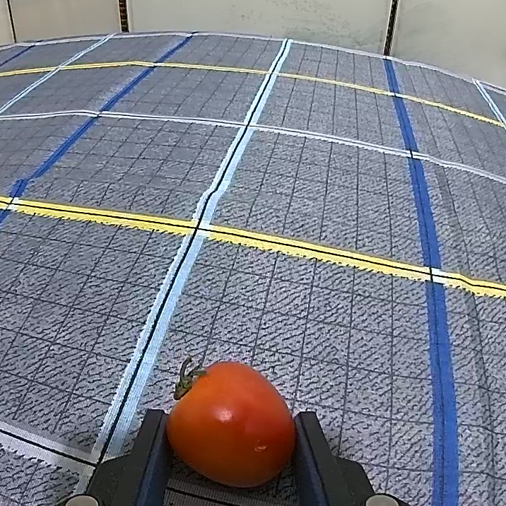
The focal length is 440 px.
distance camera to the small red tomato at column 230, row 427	4 inches
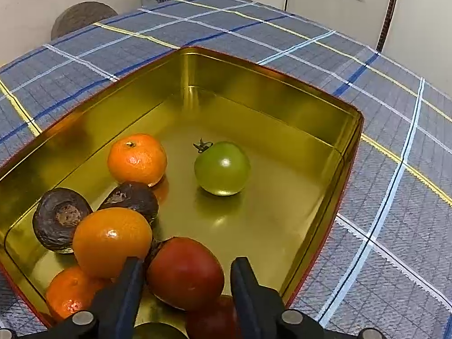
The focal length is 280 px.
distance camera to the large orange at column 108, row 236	5 inches
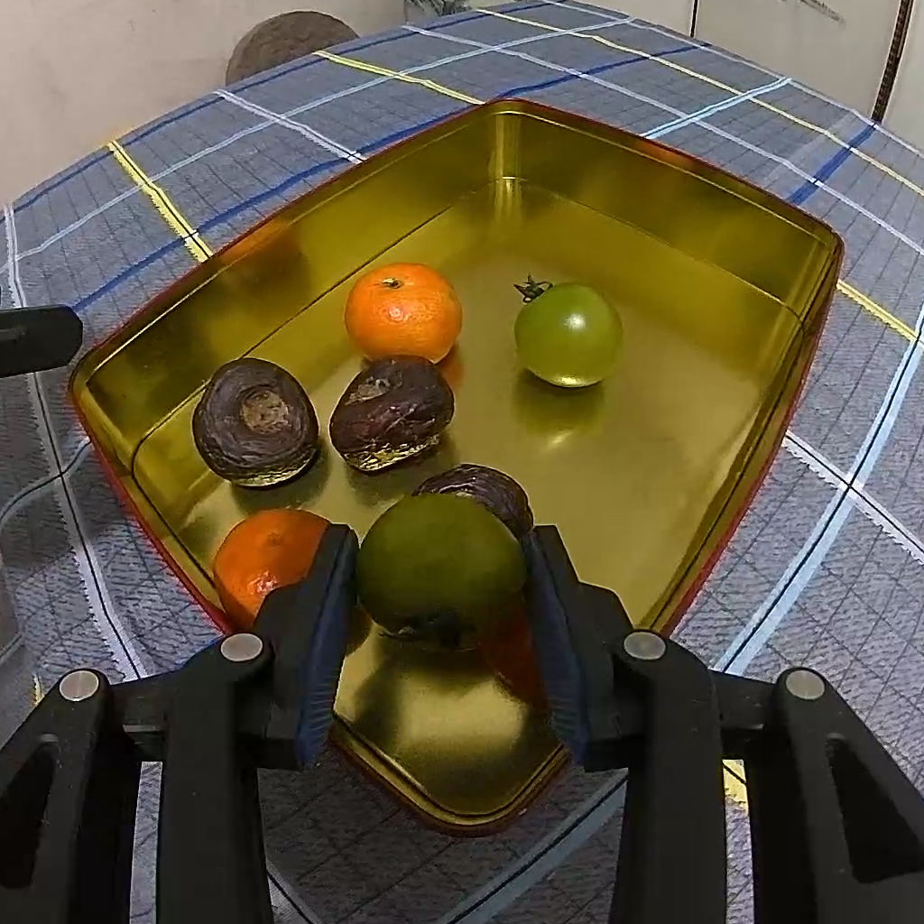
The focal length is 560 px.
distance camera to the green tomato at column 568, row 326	7 inches
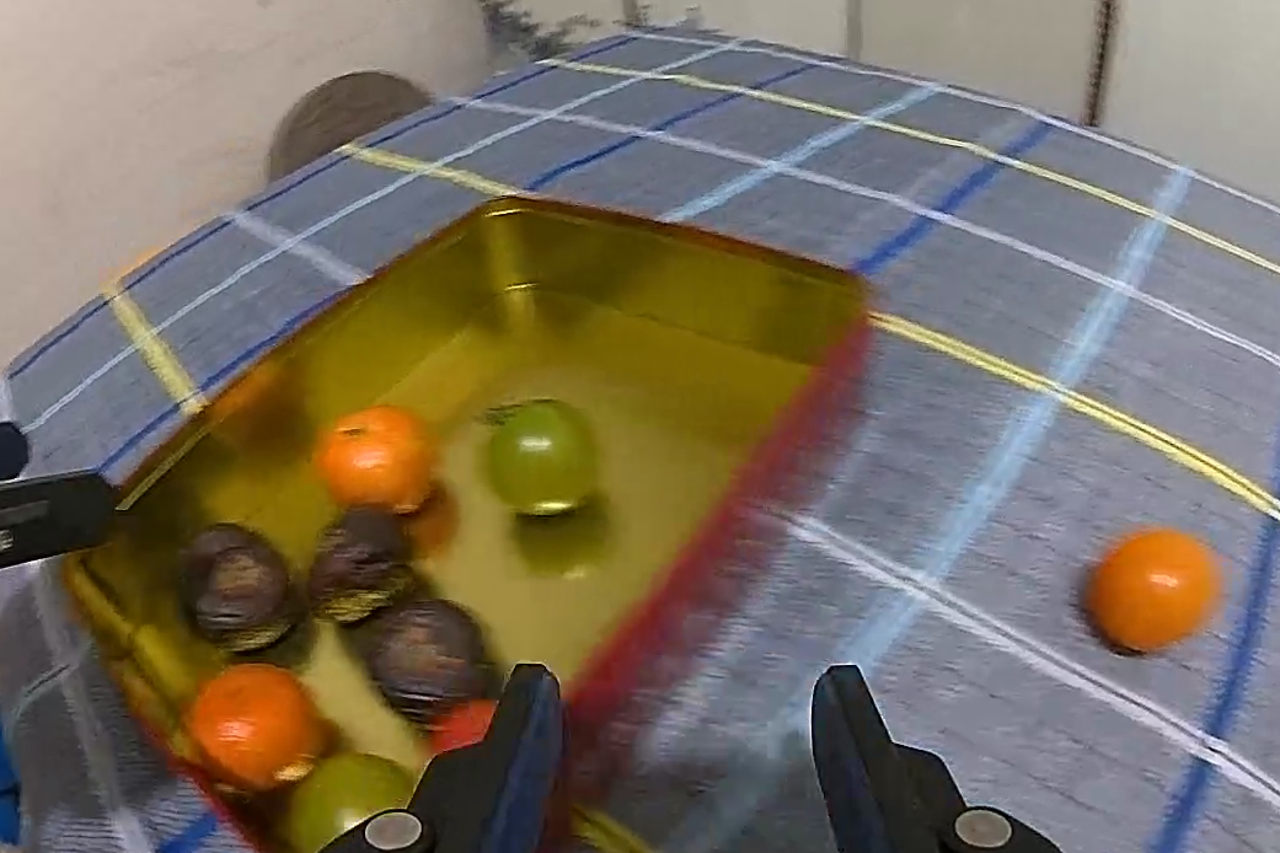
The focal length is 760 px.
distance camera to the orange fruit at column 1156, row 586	7 inches
